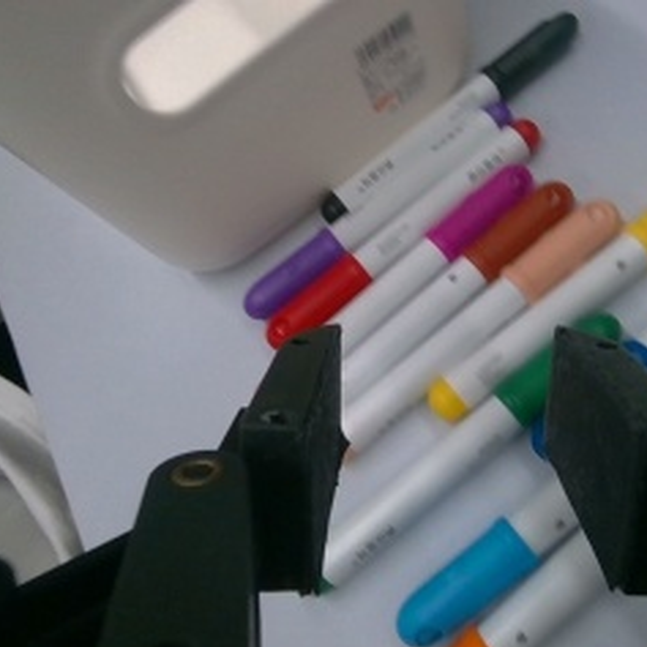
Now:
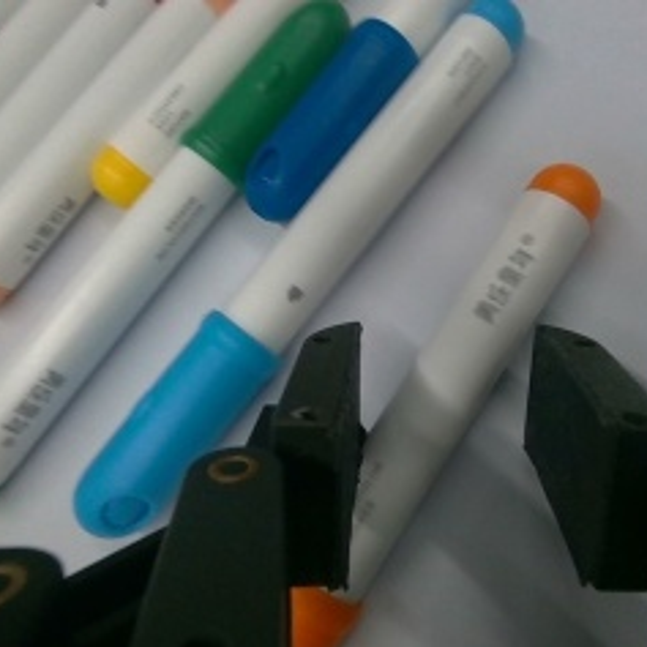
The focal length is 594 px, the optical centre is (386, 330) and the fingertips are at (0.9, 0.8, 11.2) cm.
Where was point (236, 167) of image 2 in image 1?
[528, 419]
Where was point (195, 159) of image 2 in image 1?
[500, 406]
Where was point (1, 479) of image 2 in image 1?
[341, 581]
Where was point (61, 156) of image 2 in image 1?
[411, 378]
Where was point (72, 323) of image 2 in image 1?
[406, 497]
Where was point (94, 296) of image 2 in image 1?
[423, 483]
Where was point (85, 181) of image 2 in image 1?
[422, 395]
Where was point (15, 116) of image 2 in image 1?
[384, 341]
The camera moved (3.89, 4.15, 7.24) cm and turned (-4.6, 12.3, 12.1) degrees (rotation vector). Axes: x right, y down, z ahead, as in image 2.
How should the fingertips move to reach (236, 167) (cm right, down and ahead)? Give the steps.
Same point in image 1: (528, 419)
Lens distortion: small
Corrected for the turn = (528, 419) rotated by (4.6, -12.3, -12.1) degrees = (408, 352)
Disparity in y = 352 − 167 = 185 px
Pixels from centre = 352 − 330 = 22 px
Depth = (focal length × move down − pixels from centre × move ahead) ÷ disparity = (594 × 4.15 − 22 × 7.24) ÷ 185 = (2465.1 − 159.28) ÷ 185 = 2305.82 ÷ 185 = 12.5 cm
Right of the camera = (x − centre x) × depth ÷ focal length = (236 − 386) × 12.5 ÷ 594 = -3.2 cm
Down from the camera = (y − centre y) × depth ÷ focal length = (167 − 330) × 12.5 ÷ 594 = -3.4 cm
Offset = (right, down, depth) − fingertips = (-3.2, -3.4, 12.5) − (0.9, 0.8, 11.2) = (-4.1, -4.2, 1.3) cm
Between the fingers? no
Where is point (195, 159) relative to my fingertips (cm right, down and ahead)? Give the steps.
Same point in image 1: (500, 406)
Lens distortion: small
Corrected for the turn = (500, 406) rotated by (4.6, -12.3, -12.1) degrees = (380, 345)
Disparity in y = 345 − 159 = 186 px
Pixels from centre = 345 − 330 = 15 px
Depth = (focal length × move down − pixels from centre × move ahead) ÷ disparity = (594 × 4.15 − 15 × 7.24) ÷ 186 = (2465.1 − 108.6) ÷ 186 = 2356.5 ÷ 186 = 12.7 cm
Right of the camera = (x − centre x) × depth ÷ focal length = (195 − 386) × 12.7 ÷ 594 = -4.1 cm
Down from the camera = (y − centre y) × depth ÷ focal length = (159 − 330) × 12.7 ÷ 594 = -3.7 cm
Offset = (right, down, depth) − fingertips = (-4.1, -3.7, 12.7) − (0.9, 0.8, 11.2) = (-5.0, -4.5, 1.5) cm
Between the fingers? no
